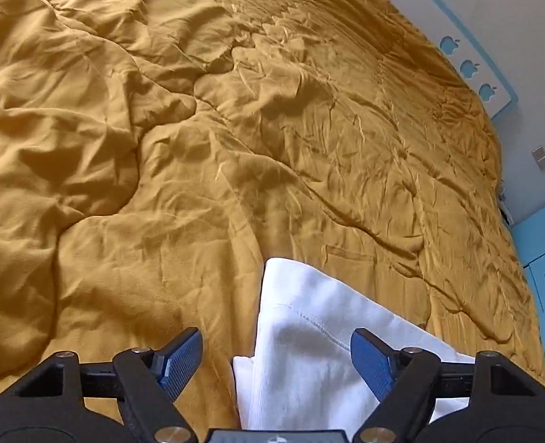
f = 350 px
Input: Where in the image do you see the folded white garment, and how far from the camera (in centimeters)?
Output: <311, 342>, 20.3 centimeters
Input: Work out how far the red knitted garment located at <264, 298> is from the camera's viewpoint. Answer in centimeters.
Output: not in frame
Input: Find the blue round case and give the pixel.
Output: not in frame
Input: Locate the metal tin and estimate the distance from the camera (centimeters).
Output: metal tin not found
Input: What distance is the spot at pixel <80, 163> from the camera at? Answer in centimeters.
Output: ~19.0 centimeters
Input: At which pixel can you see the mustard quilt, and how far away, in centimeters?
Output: <134, 126>, 24.0 centimeters
